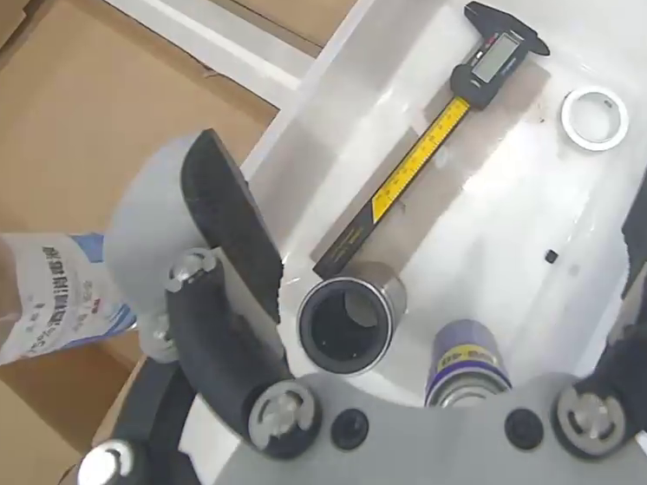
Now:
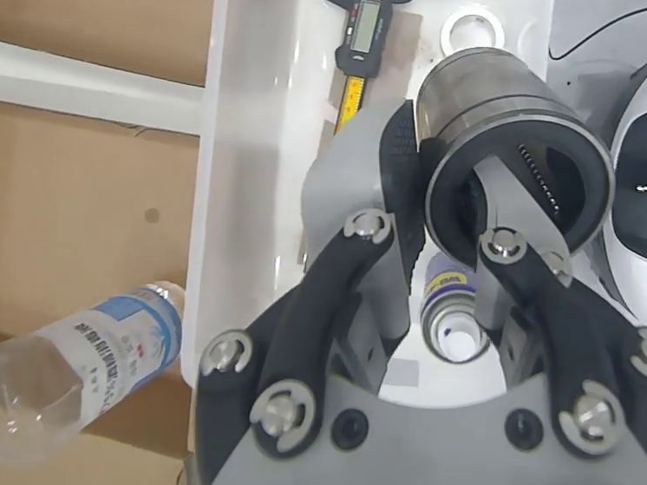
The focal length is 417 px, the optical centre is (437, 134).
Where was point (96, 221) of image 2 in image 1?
[116, 149]
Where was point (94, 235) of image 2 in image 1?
[107, 162]
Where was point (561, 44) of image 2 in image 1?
hidden
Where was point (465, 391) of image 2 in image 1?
out of view
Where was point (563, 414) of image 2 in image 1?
on the gripper
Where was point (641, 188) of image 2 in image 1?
out of view
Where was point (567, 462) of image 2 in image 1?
on the gripper
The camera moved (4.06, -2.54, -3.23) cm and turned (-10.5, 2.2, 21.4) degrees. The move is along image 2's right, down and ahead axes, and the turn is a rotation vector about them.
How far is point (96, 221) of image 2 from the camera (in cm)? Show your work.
Same point in image 1: (116, 149)
Lens distortion: too large to triangulate
Depth by eye ≈ 33.5 cm
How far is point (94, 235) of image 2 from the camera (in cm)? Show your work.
Same point in image 1: (107, 162)
Lens distortion: too large to triangulate
Depth by eye ≈ 33.4 cm
